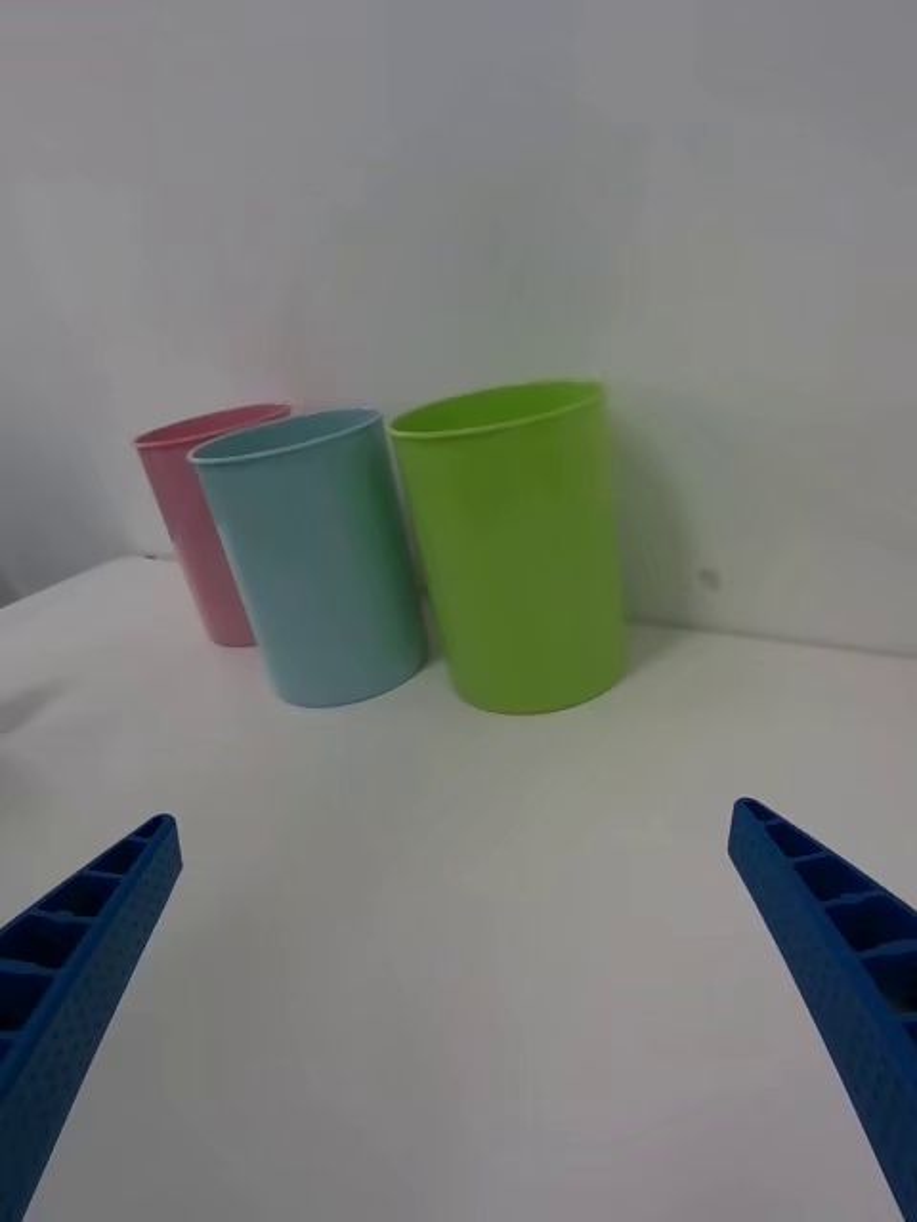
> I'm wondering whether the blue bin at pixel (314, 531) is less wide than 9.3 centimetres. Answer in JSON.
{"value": false}
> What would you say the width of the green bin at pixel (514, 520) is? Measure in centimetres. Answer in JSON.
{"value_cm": 13.4}
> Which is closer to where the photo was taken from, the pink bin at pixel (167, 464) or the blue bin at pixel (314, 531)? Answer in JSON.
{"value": "blue bin"}
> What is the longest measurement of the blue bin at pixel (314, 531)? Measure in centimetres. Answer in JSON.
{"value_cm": 25.1}
